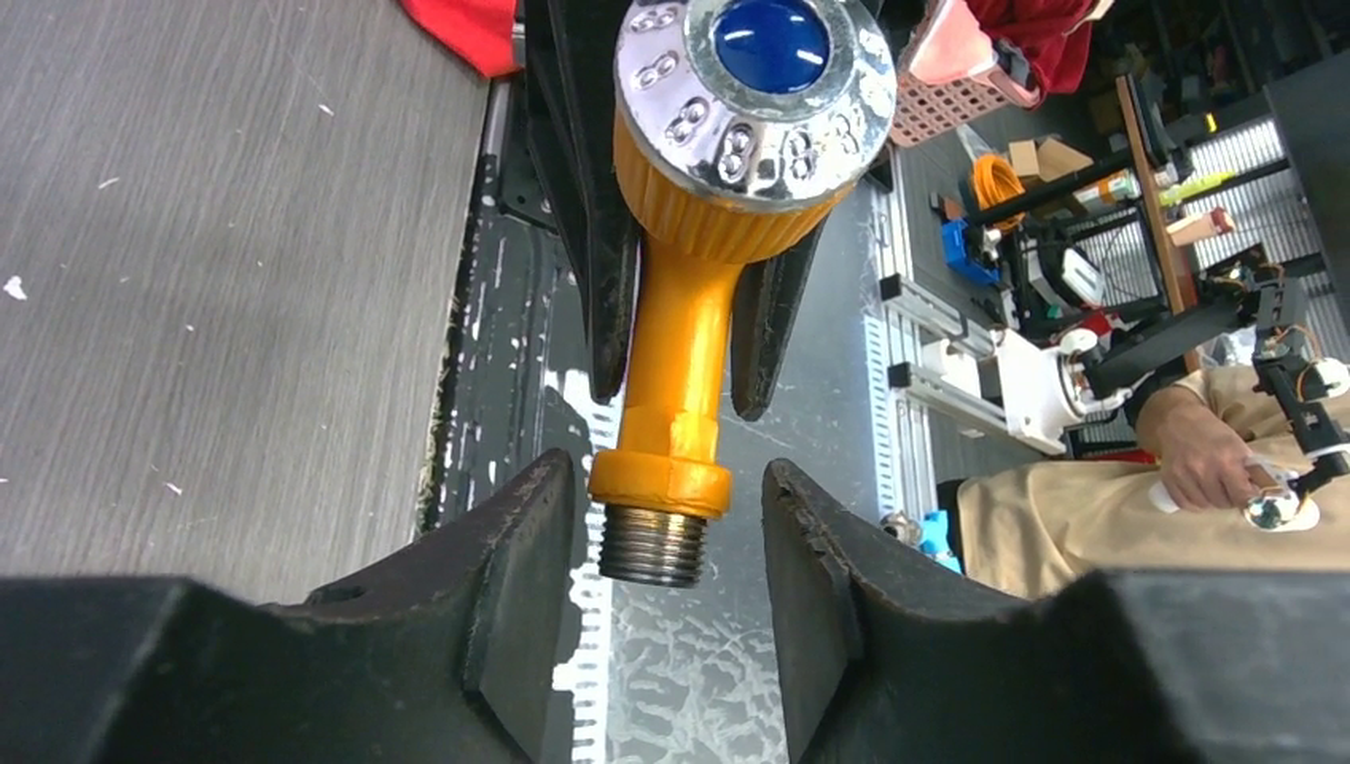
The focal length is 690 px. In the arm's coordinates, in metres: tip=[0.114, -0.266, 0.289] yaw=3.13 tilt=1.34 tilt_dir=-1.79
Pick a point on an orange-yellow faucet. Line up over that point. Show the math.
Orange-yellow faucet: pixel (752, 78)
Where the gripper would land: (311, 578)
Gap right in the picture: about -0.042 m (as if seen from straight overhead; perspective puts the point's pixel right of the landing spot)
Gap up in the picture: about 0.030 m
Picture right, in the arm's axes = (cos(yaw), sin(yaw)) = (cos(3.13), sin(3.13)) = (-1.000, 0.012)
Picture up, in the arm's axes = (-sin(yaw), cos(yaw)) = (-0.012, -1.000)
Move = gap right * picture right + gap up * picture up = -0.042 * (-1.000, 0.012) + 0.030 * (-0.012, -1.000) = (0.042, -0.031) m
Goal = tip + move = (0.114, -0.266) + (0.042, -0.031) = (0.156, -0.297) m
Distance to move = sqrt(0.042^2 + (-0.031)^2) = 0.052 m
Lined up to begin with (within 0.02 m)? 0.052 >= 0.02, so no
